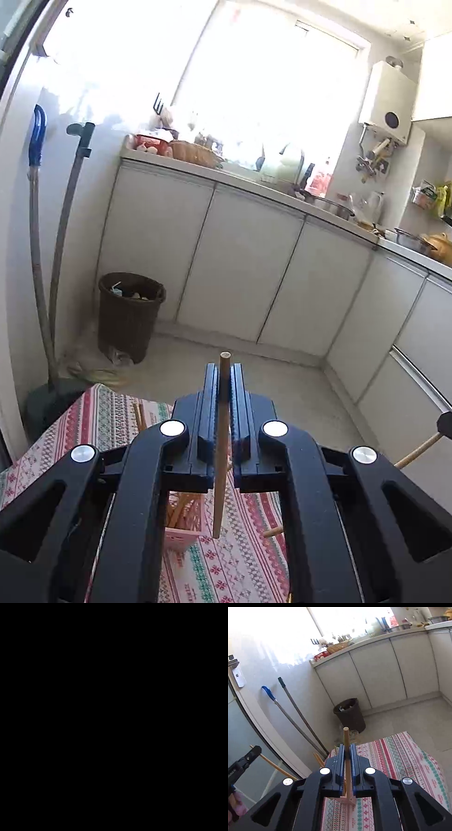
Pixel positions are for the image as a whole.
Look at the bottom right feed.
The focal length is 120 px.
**Question:** I'm wondering whether the dull brown plastic bin @ (350, 715) is less wide than 0.1 m. (Y/N)
**Answer:** N

**Question:** What's the depth to the woven patterned cloth @ (398, 759)?
**Answer:** ~0.45 m

**Question:** What's the camera's distance to the dull brown plastic bin @ (350, 715)?
**Answer:** ~1.04 m

**Question:** So how far is the dull brown plastic bin @ (350, 715) from the woven patterned cloth @ (398, 759)?
**Answer:** ~0.65 m

